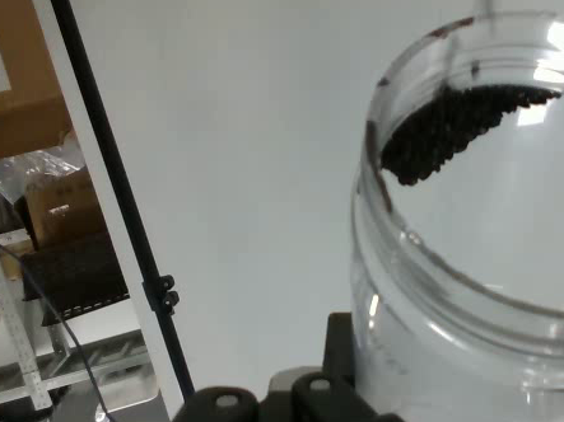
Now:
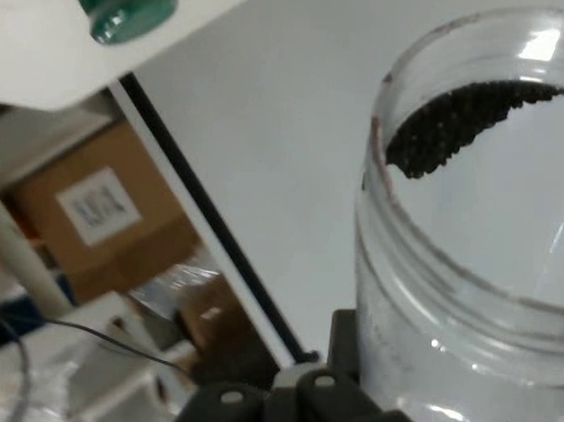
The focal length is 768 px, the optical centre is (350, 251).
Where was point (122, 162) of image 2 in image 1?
[6, 24]
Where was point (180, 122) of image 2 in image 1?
[84, 1]
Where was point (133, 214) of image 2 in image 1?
[3, 83]
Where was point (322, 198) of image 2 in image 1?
[215, 126]
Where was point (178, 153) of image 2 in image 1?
[76, 34]
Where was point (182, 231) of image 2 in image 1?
[54, 115]
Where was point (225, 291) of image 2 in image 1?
[84, 191]
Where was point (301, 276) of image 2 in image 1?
[172, 198]
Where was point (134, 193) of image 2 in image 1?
[10, 61]
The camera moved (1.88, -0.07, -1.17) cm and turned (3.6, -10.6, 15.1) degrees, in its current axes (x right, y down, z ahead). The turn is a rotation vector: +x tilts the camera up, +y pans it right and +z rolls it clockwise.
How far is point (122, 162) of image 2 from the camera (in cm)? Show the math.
Match in image 1: (6, 24)
Lens distortion: small
With the camera's turn undone = (6, 24) rotated by (-3.6, 10.6, -15.1) degrees = (131, 160)
Disparity in x = 131 - 122 = 9 px, too small to triangulate
Depth by eye ≈ 120.8 cm
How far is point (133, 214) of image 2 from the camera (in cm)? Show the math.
Match in image 1: (3, 83)
Lens distortion: small
With the camera's turn undone = (3, 83) rotated by (-3.6, 10.6, -15.1) degrees = (141, 213)
Disparity in x = 141 - 133 = 8 px, too small to triangulate
Depth by eye ≈ 121.2 cm
